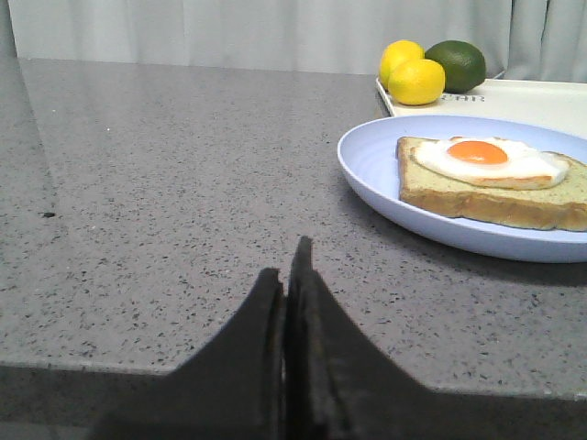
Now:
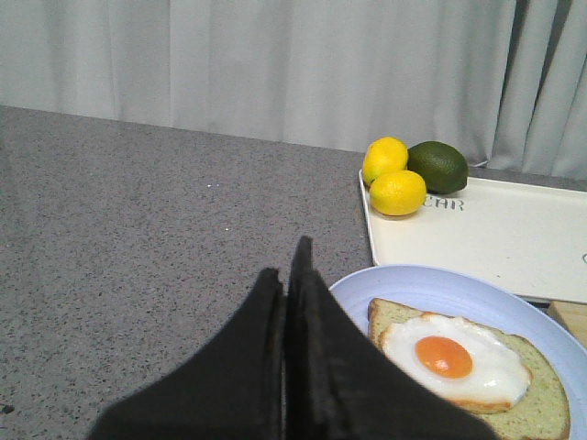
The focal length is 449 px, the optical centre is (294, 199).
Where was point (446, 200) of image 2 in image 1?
[466, 96]
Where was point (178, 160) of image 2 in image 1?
[196, 85]
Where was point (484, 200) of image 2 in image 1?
[505, 95]
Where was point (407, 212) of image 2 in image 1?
[428, 99]
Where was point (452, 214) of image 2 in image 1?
[473, 103]
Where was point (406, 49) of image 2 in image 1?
out of view
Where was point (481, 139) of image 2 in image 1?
[496, 49]
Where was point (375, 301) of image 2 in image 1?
[403, 138]
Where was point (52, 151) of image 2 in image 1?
[76, 83]
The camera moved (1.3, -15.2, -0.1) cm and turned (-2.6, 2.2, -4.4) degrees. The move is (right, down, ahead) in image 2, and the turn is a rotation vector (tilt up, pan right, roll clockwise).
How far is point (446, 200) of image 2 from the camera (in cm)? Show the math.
In image 1: (466, 96)
Lens distortion: small
With the camera's turn undone = (466, 96) rotated by (2.6, -2.2, 4.4) degrees = (456, 89)
Shift in y = 89 − 200 = -111 px
Pixels from centre = 89 − 199 = -110 px
Depth = (focal length × move down − pixels from centre × move ahead) / shift = (449 × (-15.2) − (-110) × (-0.1)) / (-111) = (-6824.8 − 11) / (-111) = -6835.8 / (-111) = 61.6 cm
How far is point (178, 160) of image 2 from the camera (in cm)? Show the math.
In image 1: (196, 85)
Lens distortion: small
With the camera's turn undone = (196, 85) rotated by (2.6, -2.2, 4.4) degrees = (186, 54)
Shift in y = 54 − 160 = -106 px
Pixels from centre = 54 − 199 = -145 px
Depth = (focal length × move down − pixels from centre × move ahead) / shift = (449 × (-15.2) − (-145) × (-0.1)) / (-106) = (-6824.8 − 14.5) / (-106) = -6839.3 / (-106) = 64.5 cm
